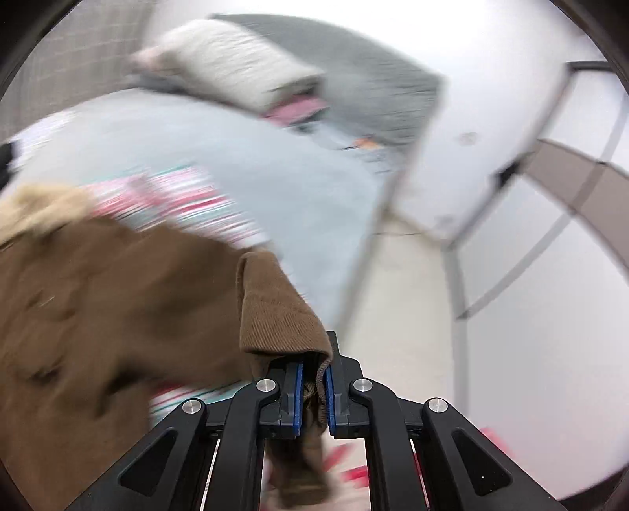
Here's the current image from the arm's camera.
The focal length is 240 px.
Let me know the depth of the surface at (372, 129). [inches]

46

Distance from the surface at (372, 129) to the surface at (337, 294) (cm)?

119

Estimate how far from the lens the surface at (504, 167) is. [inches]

43

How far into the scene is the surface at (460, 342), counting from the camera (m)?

1.05

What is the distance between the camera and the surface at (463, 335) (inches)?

42

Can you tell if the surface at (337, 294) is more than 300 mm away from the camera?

yes

